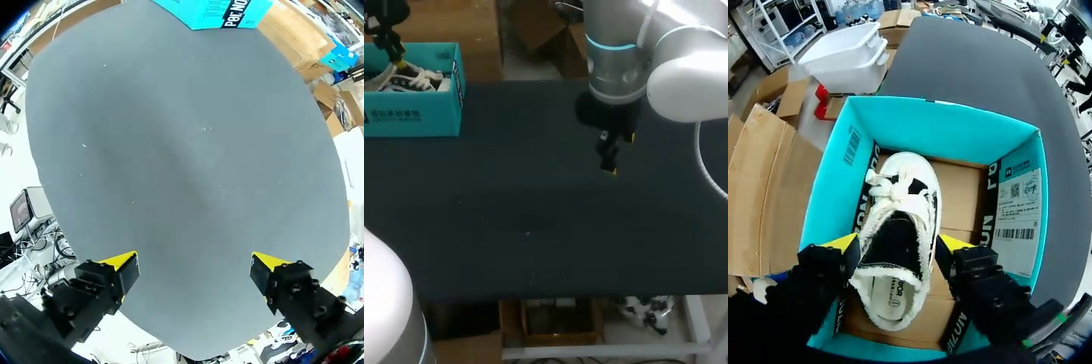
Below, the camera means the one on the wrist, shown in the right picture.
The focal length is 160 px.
Query: What's the depth to the point at 903,51? (Unit: centimetres)
Result: 37.3 cm
Query: What's the depth to the shoebox seen at 935,129? (Unit: centimetres)
Result: 18.2 cm
Query: What's the depth to the point at 823,92? (Unit: centimetres)
Result: 104.6 cm
